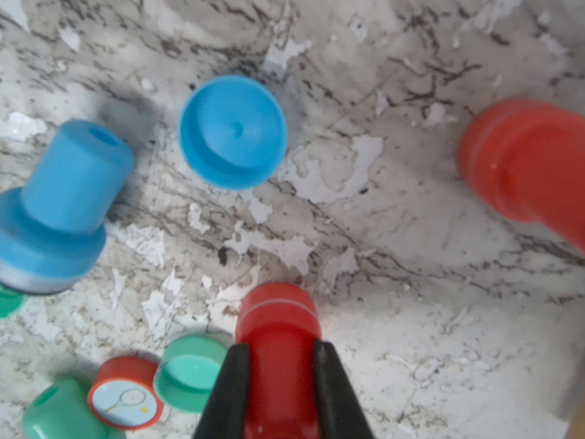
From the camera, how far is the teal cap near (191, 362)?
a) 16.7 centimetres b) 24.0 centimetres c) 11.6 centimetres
c
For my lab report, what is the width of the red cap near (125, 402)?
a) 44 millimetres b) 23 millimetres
b
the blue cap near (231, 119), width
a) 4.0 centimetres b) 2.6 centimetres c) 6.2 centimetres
b
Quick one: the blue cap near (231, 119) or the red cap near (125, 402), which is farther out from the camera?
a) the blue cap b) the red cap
b
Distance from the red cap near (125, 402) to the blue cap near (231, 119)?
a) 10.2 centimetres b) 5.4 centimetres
a
